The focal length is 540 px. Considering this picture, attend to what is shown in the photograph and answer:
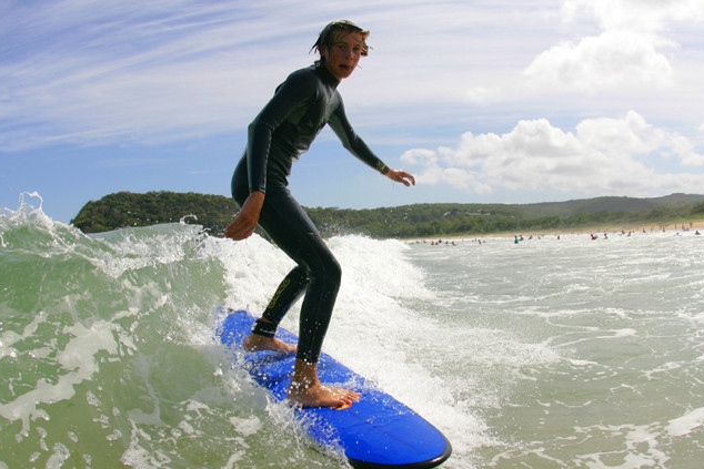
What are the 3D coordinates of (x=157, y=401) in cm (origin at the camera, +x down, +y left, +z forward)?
(118, 137, 388)

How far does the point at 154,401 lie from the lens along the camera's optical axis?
12.7 feet

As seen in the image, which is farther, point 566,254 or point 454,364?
point 566,254

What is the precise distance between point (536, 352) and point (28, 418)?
4.83m

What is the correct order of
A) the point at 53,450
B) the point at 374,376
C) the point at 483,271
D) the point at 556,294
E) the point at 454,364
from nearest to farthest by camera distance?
the point at 53,450 < the point at 374,376 < the point at 454,364 < the point at 556,294 < the point at 483,271

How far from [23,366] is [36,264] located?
1597 millimetres

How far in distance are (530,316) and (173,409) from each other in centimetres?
611

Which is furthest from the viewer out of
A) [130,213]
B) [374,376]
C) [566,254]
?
[566,254]

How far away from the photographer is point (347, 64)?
3.64m

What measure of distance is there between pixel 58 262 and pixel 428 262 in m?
25.4

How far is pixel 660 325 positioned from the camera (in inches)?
283

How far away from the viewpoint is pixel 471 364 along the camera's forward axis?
18.2ft

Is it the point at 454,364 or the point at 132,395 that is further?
the point at 454,364

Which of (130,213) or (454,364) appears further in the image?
(130,213)

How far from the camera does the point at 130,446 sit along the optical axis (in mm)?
3225

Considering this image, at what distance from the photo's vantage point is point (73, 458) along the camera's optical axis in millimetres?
2986

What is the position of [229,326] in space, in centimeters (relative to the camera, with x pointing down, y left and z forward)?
(89, 119, 532)

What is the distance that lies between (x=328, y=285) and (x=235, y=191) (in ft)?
2.95

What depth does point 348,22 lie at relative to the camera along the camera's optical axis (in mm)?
3560

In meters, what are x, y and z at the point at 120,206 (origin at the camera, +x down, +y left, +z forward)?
(-0.92, 7.63, 18.15)

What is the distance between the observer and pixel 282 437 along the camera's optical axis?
347 centimetres

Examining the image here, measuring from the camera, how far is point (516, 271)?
60.7ft

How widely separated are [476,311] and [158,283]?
18.1ft
